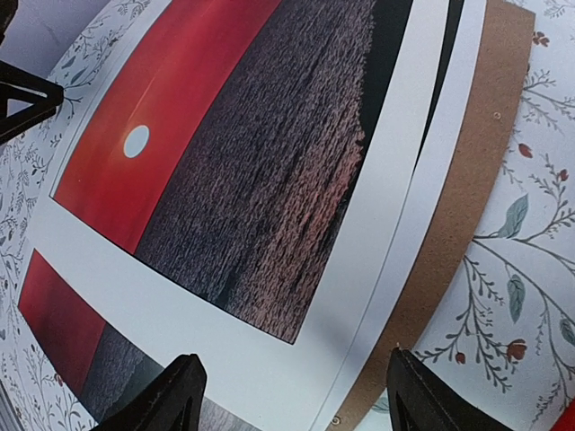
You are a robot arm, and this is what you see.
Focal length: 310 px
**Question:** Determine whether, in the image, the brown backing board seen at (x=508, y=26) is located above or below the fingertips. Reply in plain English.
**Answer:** In the image, the brown backing board seen at (x=508, y=26) is above the fingertips.

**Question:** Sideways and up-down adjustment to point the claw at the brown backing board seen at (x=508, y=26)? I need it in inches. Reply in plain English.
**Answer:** Needs 5.9 in to the right and 5.6 in up to point at the brown backing board seen at (x=508, y=26).

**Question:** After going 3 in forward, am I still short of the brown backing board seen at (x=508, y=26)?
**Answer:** Yes.

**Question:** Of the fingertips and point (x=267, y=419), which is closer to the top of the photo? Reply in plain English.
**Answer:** The fingertips are closer to the top edge than point (x=267, y=419).

